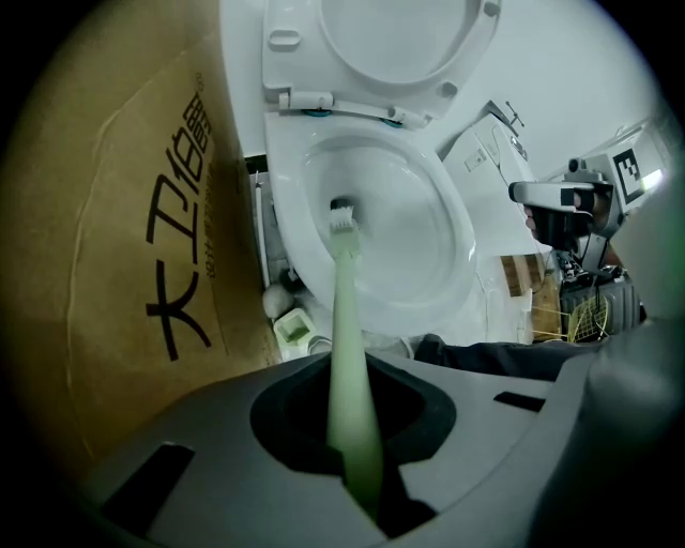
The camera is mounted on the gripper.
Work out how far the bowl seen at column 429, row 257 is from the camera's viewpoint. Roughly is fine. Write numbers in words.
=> three hundred fourteen millimetres
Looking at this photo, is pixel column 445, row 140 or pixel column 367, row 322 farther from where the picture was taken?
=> pixel column 445, row 140
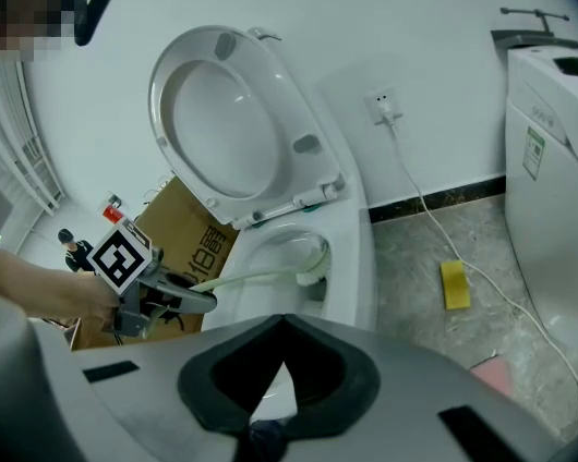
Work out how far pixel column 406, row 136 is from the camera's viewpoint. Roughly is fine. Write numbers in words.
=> three hundred eighty-four millimetres
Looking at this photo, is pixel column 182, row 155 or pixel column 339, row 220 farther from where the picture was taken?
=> pixel column 182, row 155
